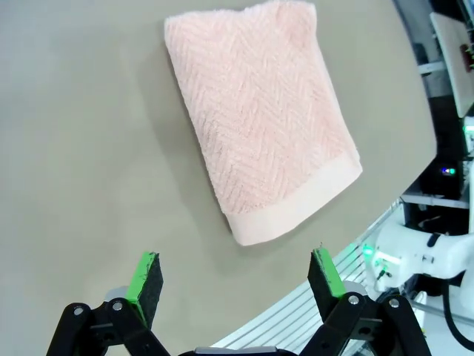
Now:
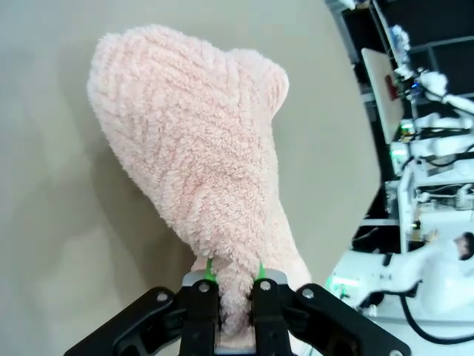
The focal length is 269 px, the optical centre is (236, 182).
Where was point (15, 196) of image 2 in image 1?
[28, 138]
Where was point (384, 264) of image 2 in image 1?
[429, 245]
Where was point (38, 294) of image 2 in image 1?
[38, 207]
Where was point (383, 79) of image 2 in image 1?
[457, 49]
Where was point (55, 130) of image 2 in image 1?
[59, 91]
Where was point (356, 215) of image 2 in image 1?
[396, 184]
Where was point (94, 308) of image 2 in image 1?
[78, 223]
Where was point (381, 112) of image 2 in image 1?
[453, 82]
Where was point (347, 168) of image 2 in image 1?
[387, 131]
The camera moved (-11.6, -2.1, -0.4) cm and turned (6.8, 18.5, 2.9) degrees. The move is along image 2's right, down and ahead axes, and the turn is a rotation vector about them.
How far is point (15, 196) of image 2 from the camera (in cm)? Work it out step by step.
In image 1: (28, 138)
Lens distortion: too large to triangulate
Depth by eye ≈ 14.2 cm
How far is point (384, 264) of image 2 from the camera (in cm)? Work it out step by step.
In image 1: (429, 245)
Lens distortion: too large to triangulate
Depth by eye ≈ 65.7 cm
